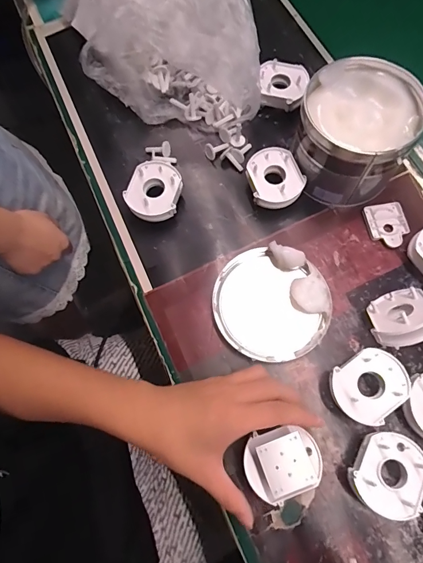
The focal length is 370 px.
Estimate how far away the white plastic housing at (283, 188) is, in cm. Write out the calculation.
Edges: (276, 146), (276, 209)
Physical size ≈ 7.7 cm
Size in pixels = 209 - 146 = 63 px
Distance = focal length × physical size / size in pixels = 370 × 7.7 / 63 = 45.2 cm
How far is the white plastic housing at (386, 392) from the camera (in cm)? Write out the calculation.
Edges: (342, 412), (396, 358)
Physical size ≈ 7.7 cm
Size in pixels = √((396 - 342)² + (412 - 358)²) = 76 px
Distance = focal length × physical size / size in pixels = 370 × 7.7 / 76 = 37.5 cm
